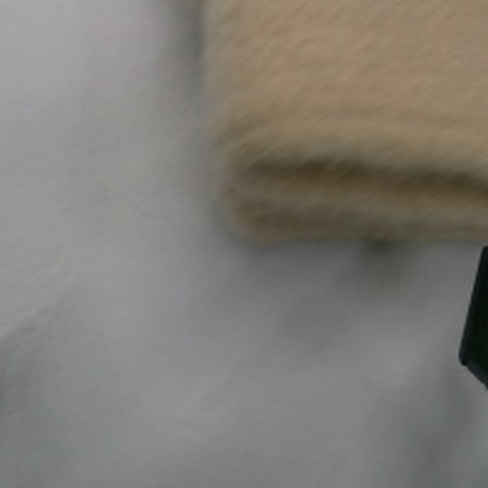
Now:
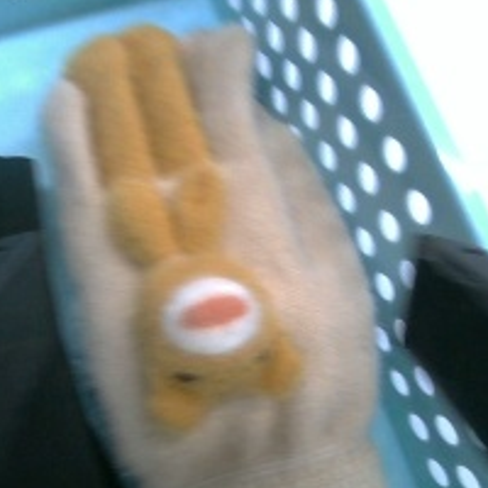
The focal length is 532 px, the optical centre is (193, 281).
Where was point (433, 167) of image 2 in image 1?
out of view
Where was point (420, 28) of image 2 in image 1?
out of view
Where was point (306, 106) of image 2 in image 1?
out of view
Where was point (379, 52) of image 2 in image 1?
out of view
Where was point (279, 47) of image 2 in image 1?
out of view
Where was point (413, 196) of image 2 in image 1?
out of view
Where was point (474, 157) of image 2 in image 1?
out of view
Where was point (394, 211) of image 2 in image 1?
out of view
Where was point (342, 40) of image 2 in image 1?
out of view
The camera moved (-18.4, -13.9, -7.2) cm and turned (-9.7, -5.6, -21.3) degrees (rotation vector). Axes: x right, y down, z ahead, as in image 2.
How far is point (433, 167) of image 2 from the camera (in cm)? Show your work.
Match in image 1: out of view, so can't triangulate
Depth by eye ≈ 12.6 cm
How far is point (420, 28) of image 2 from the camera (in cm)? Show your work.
Match in image 1: out of view, so can't triangulate
Depth by eye ≈ 22.3 cm
